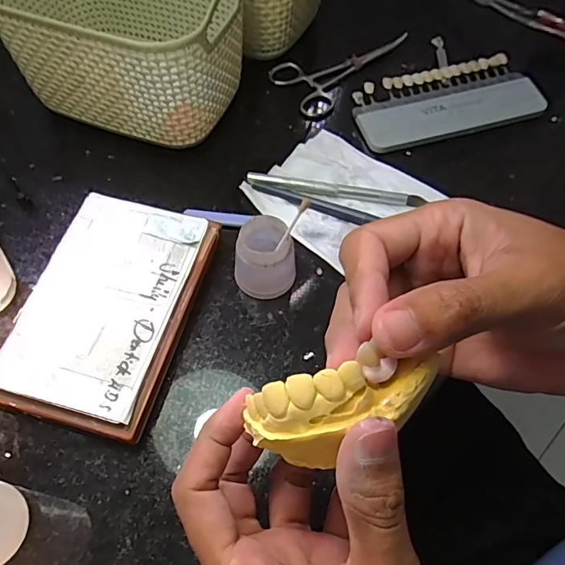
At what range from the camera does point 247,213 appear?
0.34 metres

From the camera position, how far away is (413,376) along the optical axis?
14.7 cm

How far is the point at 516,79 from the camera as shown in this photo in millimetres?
415

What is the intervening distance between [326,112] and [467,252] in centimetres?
25.5

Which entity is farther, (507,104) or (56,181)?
(507,104)

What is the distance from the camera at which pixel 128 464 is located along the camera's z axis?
23.3 cm

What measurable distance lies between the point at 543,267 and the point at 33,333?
25.4 centimetres

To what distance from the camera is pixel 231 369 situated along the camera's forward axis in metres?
0.27

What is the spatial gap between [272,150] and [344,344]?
0.25 meters

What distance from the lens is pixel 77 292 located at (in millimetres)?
271

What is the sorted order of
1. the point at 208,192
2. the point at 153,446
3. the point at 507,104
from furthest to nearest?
the point at 507,104, the point at 208,192, the point at 153,446

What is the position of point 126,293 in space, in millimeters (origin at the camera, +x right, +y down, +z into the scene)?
(-96, 10, 273)

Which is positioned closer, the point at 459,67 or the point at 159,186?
the point at 159,186

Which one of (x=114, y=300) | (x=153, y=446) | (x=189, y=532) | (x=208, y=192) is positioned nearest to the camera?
(x=189, y=532)

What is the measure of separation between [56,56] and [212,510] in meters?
0.32

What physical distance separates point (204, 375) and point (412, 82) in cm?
29.9

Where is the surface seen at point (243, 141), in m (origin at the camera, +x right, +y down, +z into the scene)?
(-0.032, -0.103, 0.379)

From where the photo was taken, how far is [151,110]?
13.30 inches

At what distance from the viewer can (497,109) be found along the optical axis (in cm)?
39.4

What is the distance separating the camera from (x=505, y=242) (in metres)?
0.17

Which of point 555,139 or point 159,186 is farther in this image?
point 555,139

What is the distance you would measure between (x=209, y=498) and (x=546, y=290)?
13.3 cm

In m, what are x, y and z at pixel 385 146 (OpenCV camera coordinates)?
(0.077, -0.096, 0.371)
